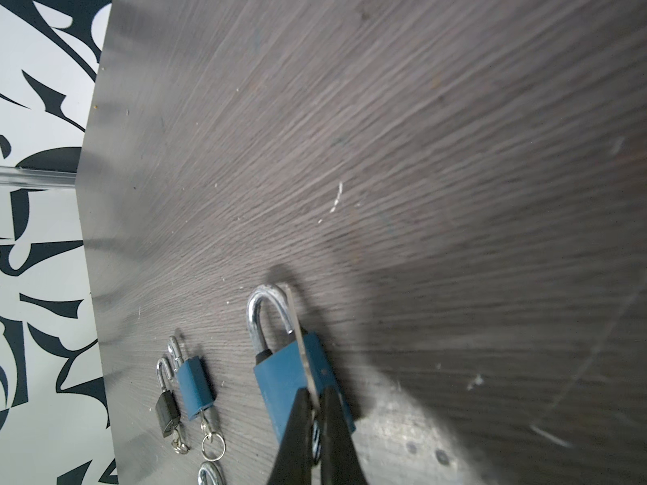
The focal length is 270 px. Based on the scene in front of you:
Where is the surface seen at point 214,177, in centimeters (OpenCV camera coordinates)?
(-7.1, -4.0, 17.5)

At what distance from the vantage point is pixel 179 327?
0.241m

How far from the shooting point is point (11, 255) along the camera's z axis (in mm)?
599

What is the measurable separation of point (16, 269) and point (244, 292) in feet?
2.600

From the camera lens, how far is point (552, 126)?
6.5cm

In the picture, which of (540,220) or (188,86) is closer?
(540,220)

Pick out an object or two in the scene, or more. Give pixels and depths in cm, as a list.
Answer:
- key [299, 344]: 11.0 cm

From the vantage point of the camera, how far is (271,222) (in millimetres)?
139

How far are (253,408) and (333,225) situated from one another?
124mm

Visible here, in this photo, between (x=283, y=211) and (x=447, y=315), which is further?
(x=283, y=211)

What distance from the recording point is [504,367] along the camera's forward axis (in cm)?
7.4

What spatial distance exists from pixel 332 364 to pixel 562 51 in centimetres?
11.5

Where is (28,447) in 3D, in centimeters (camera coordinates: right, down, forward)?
(-63.6, 41.3, 55.5)

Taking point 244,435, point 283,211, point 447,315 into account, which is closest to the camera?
point 447,315

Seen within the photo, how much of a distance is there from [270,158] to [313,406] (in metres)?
0.104

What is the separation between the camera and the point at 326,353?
0.118 m

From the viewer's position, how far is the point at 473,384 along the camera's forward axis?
80 millimetres

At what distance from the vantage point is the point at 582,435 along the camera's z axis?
65mm
